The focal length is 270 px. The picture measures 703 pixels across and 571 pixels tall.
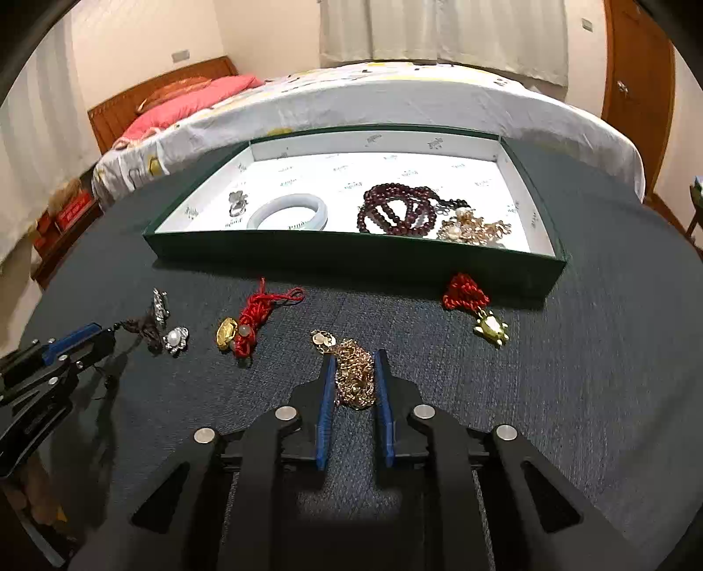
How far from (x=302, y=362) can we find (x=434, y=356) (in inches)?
2.64

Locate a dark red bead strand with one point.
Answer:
(398, 213)

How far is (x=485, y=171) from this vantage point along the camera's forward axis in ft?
0.784

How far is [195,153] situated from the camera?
0.593m

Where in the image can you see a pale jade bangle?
[288, 212]

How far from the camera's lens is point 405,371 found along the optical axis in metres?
0.124

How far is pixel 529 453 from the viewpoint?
53 millimetres

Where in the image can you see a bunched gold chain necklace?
(354, 374)

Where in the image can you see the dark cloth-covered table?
(593, 374)

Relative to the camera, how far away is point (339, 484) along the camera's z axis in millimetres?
94

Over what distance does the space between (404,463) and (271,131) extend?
64.9 centimetres

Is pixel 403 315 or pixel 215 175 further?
pixel 215 175

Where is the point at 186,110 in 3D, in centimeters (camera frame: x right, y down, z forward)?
(-79.2, -86.5, 85.0)

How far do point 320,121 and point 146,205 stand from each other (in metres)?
0.376

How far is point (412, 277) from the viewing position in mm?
151

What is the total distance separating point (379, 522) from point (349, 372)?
7.2 centimetres

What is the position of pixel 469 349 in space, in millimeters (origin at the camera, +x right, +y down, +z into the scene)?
(58, 28, 126)

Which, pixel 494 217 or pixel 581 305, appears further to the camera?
pixel 494 217

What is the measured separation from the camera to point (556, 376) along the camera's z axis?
107 mm

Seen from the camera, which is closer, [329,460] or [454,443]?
[454,443]

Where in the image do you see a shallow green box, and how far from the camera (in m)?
(352, 257), 0.150 m

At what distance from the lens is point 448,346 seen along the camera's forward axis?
12.9 centimetres
